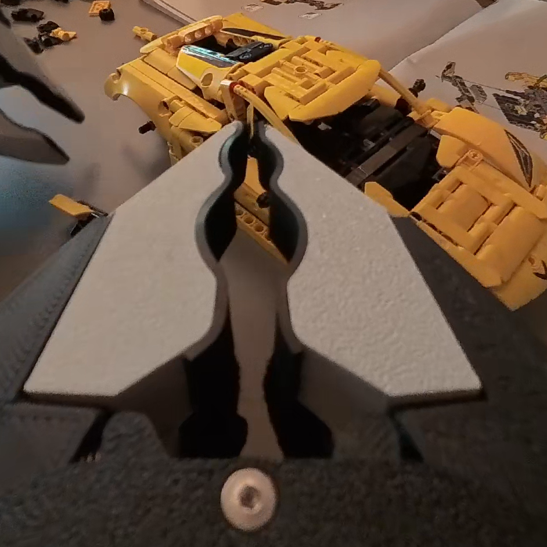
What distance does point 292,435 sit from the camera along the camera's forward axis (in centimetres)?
20.3

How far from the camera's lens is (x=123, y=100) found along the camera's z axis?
320mm

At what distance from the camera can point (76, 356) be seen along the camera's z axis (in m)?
0.072

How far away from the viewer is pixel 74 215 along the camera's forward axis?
0.833ft

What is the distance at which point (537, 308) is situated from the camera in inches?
9.17

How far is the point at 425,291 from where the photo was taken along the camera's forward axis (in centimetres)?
8.2

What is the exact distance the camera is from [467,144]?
23.2 cm
